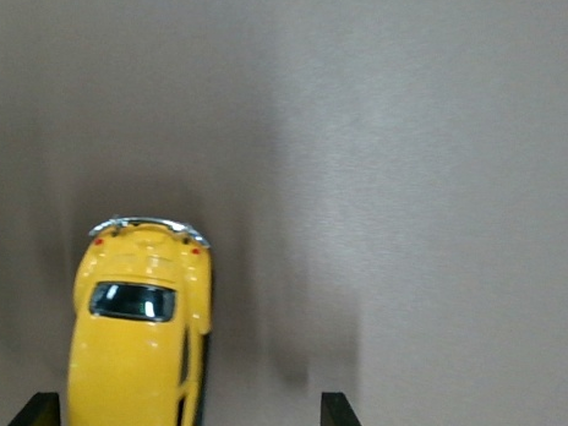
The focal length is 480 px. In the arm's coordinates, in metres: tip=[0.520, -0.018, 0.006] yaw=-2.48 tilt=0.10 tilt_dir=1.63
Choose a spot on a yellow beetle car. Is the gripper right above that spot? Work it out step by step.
Yellow beetle car: at (137, 373)
Where the gripper would land: (190, 405)
Error right in the image: about -0.011 m
Error up in the image: about 0.025 m
Image right, in the arm's axes = (cos(yaw), sin(yaw)) = (cos(-2.48), sin(-2.48)) = (-0.789, -0.614)
Image up, in the arm's axes = (-sin(yaw), cos(yaw)) = (0.614, -0.789)
Move = error right * image right + error up * image up = -0.011 * (-0.789, -0.614) + 0.025 * (0.614, -0.789) = (0.024, -0.013) m
Target = tip + move = (0.520, -0.018) + (0.024, -0.013) = (0.544, -0.031) m
Length of the move = sqrt(0.024^2 + (-0.013)^2) = 0.027 m
Lined up (within 0.02 m)? 0.027 >= 0.02, so no
